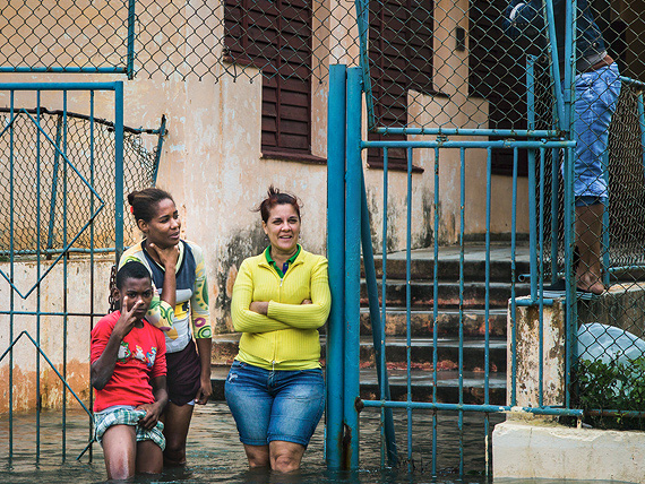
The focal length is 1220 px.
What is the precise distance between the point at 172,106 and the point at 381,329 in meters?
3.95

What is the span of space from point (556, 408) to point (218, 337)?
4.49 m

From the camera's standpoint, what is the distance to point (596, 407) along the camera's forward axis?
5.72 meters

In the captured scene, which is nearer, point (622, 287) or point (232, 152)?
point (622, 287)

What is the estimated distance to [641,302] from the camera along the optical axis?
24.2 ft

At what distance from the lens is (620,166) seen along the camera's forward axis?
7244mm

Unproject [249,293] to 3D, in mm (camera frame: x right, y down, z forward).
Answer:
(-364, 256, 6084)

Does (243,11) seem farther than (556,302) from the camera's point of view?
Yes

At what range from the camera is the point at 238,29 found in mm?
10317

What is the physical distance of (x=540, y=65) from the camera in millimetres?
6363

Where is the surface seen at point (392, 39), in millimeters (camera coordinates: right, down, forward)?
(704, -2056, 12306)

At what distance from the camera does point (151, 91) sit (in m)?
9.56

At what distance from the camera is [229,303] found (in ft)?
32.9

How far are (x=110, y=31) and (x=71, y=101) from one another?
25.6 inches

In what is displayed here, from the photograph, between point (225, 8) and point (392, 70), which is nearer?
point (225, 8)

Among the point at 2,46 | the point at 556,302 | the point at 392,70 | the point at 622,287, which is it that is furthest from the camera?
the point at 392,70

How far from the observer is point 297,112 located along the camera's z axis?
437 inches

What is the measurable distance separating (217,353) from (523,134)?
4502 millimetres

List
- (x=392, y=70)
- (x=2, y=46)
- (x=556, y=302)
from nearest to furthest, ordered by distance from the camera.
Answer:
(x=556, y=302) → (x=2, y=46) → (x=392, y=70)

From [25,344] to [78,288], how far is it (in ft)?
1.89

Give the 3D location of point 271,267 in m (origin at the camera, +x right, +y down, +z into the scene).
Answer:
(-0.26, 0.13, 6.11)

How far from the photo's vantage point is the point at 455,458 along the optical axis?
6513 millimetres

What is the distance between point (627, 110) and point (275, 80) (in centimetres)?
405
